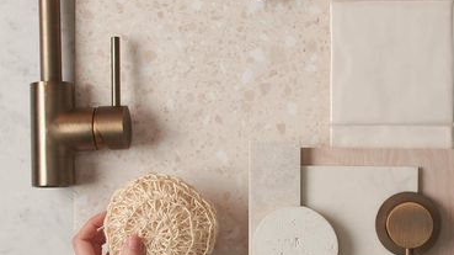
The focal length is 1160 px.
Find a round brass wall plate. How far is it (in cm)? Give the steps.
Position in the image: (415, 223)
Opposite edges: (377, 233), (438, 212)
Apparent size = √((438 − 377)² + (233 − 212)²) = 65 px
True size ≈ 6.9 cm
Depth = focal length × true size / apparent size = 1160 × 6.9 / 65 = 123.1 cm
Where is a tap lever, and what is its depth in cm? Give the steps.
Position in the image: (116, 72)
Opposite edges: (115, 36), (117, 105)
Apparent size = √((117 − 115)² + (105 − 36)²) = 69 px
True size ≈ 7.6 cm
Depth = focal length × true size / apparent size = 1160 × 7.6 / 69 = 127.8 cm
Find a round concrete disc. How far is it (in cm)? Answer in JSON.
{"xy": [294, 249], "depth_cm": 125.2}
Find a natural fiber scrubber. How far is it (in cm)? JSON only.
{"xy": [163, 230], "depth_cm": 120.0}
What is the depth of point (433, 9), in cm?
129.1
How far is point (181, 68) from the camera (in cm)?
131.4
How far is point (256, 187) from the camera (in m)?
1.270
